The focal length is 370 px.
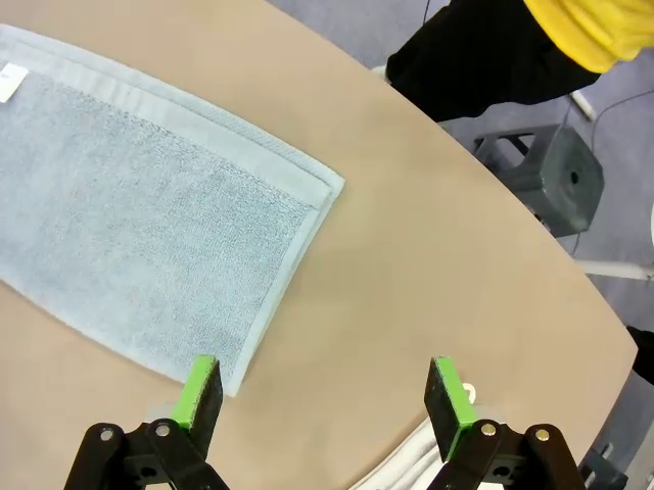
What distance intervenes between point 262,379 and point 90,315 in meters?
0.132

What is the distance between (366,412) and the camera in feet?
0.876

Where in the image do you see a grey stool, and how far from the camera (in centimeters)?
[542, 175], 83.0 centimeters

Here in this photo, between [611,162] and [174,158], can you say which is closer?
[174,158]

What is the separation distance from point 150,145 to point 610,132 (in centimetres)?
205.2

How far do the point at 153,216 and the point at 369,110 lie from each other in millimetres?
170

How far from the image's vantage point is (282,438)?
0.254 m

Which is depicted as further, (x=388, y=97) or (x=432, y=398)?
(x=388, y=97)

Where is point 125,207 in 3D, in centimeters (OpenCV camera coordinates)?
(-13.8, -3.0, 22.3)

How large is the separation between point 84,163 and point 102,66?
0.246ft

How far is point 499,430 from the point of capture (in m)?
0.084

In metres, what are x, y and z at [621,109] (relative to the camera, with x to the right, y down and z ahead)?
(1.603, -0.783, 1.454)

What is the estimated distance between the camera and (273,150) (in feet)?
0.799

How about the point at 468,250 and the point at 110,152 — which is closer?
the point at 110,152

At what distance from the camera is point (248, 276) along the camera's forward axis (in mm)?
244

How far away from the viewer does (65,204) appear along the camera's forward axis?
213mm

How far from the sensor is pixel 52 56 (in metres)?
0.201

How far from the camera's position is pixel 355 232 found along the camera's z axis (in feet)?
0.847
